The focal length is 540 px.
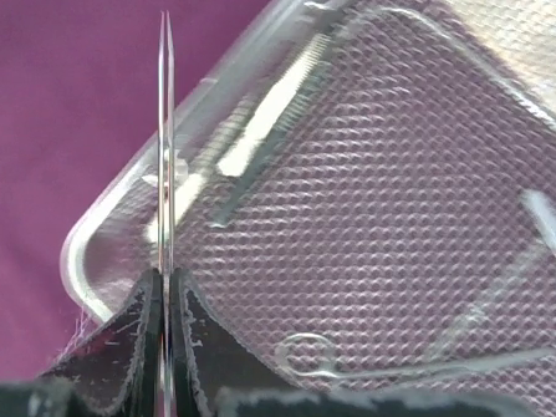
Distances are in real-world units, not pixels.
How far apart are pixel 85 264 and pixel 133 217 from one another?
0.04m

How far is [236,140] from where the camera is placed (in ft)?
1.01

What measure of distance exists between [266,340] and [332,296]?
0.146 feet

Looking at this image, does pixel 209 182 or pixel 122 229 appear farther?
pixel 209 182

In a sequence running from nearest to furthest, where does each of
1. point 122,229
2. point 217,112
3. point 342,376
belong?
point 217,112, point 122,229, point 342,376

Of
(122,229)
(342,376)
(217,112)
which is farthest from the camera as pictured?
(342,376)

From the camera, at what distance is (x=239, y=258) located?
31.0cm

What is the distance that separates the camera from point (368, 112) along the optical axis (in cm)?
31.5

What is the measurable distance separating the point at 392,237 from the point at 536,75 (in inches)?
4.48

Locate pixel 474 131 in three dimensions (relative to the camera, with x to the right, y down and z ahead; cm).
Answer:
(10.5, -4.2, 31.7)

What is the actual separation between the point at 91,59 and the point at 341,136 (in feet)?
0.52

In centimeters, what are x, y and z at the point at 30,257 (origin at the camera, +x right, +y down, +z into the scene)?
(-15.2, 3.0, 31.2)

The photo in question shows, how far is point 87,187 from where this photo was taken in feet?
1.03

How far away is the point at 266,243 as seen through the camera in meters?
0.31

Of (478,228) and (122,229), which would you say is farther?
(478,228)

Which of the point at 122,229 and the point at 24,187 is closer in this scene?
the point at 122,229

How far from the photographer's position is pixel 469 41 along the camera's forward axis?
0.32 metres

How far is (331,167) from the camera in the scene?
31.4 cm

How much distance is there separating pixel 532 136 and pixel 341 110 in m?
0.10

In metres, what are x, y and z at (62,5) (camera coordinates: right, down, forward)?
(-0.134, -0.127, 0.317)

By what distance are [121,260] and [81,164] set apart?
0.220 feet

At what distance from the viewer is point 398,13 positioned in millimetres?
317

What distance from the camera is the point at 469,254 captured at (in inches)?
12.32
